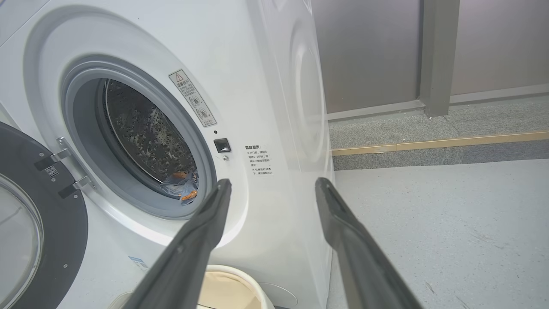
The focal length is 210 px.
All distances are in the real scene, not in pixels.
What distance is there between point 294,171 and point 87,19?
359 mm

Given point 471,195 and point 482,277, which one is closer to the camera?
point 482,277

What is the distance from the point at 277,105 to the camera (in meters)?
0.270

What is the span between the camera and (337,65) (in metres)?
1.081

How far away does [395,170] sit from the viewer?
2.993ft

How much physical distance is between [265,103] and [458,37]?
1.088m

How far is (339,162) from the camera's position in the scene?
38.55 inches

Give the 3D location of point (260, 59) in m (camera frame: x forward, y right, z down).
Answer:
(0.233, -0.014, -0.103)

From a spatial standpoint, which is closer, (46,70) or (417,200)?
(46,70)

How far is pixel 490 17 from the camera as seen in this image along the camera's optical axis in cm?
78.4

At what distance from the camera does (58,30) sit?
0.997 feet

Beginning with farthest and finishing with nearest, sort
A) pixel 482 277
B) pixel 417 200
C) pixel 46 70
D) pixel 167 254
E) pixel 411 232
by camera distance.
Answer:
1. pixel 417 200
2. pixel 411 232
3. pixel 482 277
4. pixel 46 70
5. pixel 167 254

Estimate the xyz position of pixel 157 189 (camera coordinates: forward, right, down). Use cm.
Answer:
(53.8, -29.5, 9.4)

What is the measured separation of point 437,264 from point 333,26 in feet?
3.344

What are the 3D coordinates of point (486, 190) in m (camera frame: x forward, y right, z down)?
(0.708, 0.746, 0.130)

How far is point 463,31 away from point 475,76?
209 millimetres

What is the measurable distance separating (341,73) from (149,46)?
1010mm

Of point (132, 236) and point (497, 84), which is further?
point (497, 84)

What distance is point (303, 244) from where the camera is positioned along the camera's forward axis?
363 millimetres

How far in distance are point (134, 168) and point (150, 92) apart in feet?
1.020

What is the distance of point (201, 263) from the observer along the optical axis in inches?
2.86

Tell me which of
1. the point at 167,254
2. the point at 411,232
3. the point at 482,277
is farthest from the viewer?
the point at 411,232

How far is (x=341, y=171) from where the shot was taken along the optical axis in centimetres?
100.2
